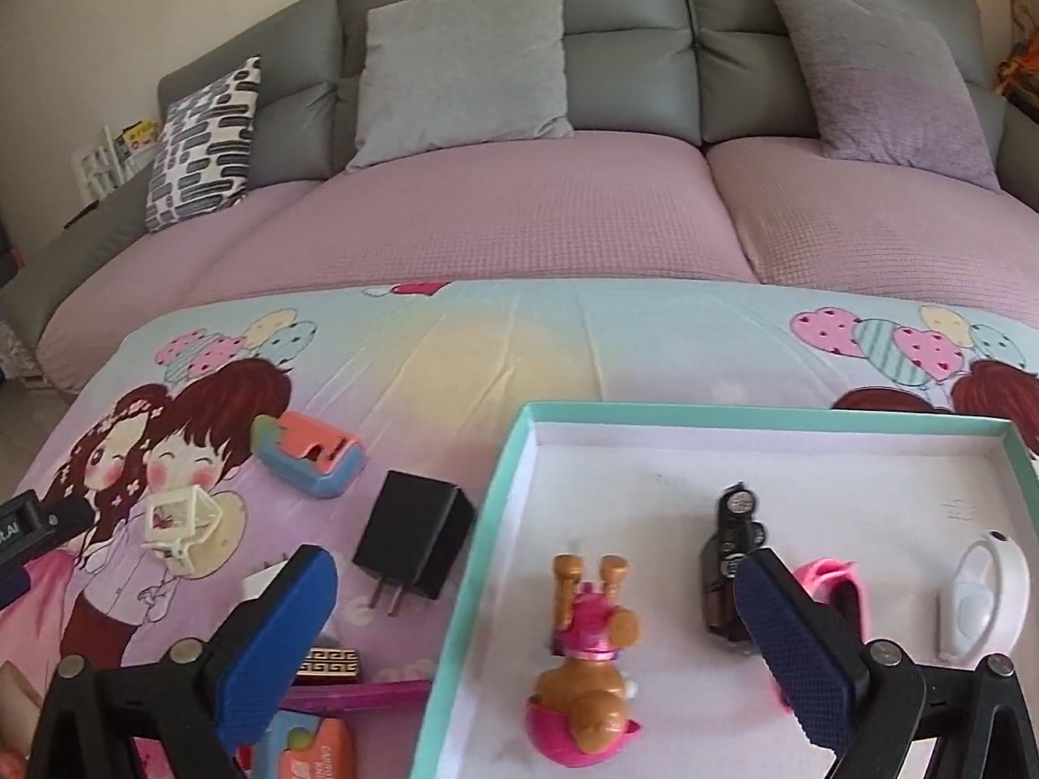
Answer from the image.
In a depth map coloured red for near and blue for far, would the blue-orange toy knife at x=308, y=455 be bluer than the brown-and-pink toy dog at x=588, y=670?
yes
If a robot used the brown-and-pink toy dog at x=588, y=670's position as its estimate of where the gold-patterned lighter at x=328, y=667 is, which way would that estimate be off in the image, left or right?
right
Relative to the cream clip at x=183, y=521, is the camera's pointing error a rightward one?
yes
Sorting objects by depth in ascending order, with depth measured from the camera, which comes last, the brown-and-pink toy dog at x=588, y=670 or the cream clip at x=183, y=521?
the cream clip
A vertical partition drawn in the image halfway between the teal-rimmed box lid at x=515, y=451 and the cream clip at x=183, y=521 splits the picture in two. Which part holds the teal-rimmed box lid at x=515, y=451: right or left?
right
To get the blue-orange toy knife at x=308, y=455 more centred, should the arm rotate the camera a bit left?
yes
